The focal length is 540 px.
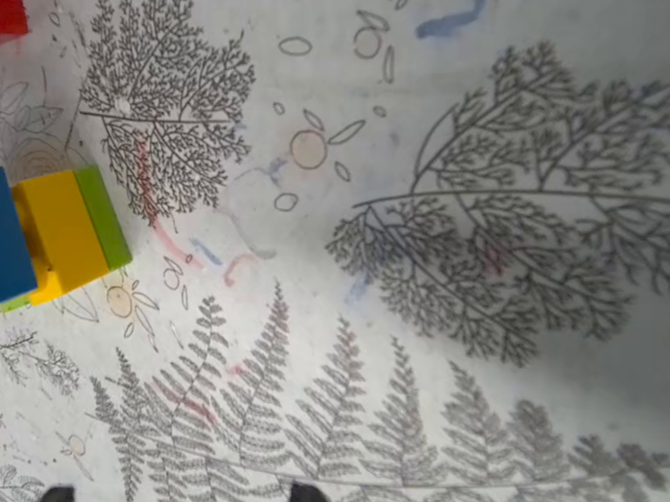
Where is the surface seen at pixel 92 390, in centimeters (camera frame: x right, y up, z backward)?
(-8.6, -4.7, -18.2)

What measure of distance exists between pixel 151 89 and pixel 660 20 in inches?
4.25

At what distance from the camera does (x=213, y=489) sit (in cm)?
17.2

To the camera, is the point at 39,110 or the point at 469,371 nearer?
the point at 469,371

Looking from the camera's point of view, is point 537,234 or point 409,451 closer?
point 537,234

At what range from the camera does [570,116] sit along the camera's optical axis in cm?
11.4

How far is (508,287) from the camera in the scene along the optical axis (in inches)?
4.96

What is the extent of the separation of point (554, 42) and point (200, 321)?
106 millimetres

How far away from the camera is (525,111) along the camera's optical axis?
11.5 centimetres

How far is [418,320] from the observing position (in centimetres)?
13.4

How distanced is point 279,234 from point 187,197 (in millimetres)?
29

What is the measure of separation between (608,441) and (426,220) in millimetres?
52

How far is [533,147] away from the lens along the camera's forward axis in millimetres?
117

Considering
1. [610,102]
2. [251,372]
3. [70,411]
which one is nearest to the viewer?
[610,102]

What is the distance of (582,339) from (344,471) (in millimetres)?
65

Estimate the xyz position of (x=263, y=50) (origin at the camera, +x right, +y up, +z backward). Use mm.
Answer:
(-17, 45, -128)

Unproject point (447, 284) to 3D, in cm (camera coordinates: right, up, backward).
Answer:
(2.2, -0.6, -13.0)

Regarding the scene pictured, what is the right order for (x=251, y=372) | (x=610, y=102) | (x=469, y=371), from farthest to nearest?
(x=251, y=372) > (x=469, y=371) > (x=610, y=102)

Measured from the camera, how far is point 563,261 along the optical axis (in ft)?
0.398

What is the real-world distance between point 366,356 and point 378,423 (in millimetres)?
16

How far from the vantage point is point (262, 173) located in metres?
0.137

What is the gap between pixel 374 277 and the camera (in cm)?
13.5

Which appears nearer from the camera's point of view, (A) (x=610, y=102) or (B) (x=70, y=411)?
(A) (x=610, y=102)
